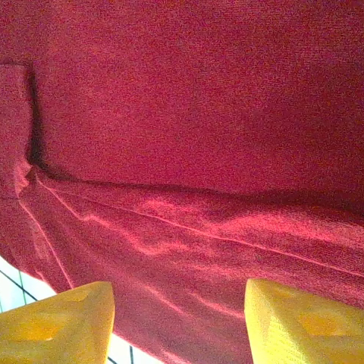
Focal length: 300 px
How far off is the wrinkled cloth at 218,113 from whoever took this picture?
5.2 inches

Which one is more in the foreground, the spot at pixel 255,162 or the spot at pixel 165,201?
the spot at pixel 255,162

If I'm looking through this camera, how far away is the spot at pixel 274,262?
5.1 inches

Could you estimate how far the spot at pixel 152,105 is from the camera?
6.2 inches

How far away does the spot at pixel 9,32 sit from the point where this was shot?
9.3 inches

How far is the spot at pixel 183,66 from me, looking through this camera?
5.5 inches

